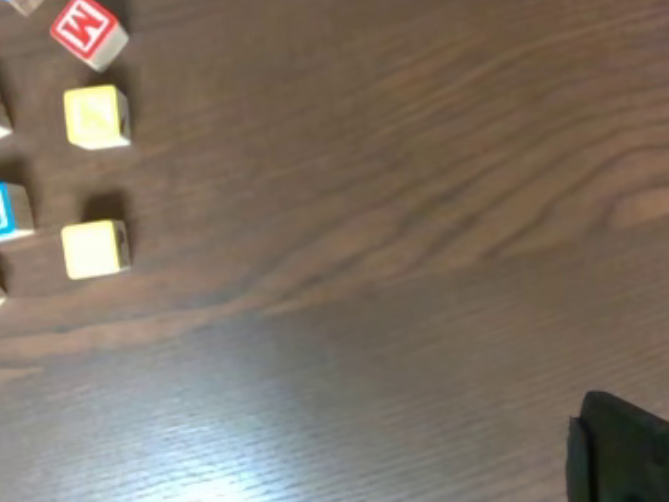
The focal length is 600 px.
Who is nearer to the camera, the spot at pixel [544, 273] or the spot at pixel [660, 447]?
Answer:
spot at pixel [660, 447]
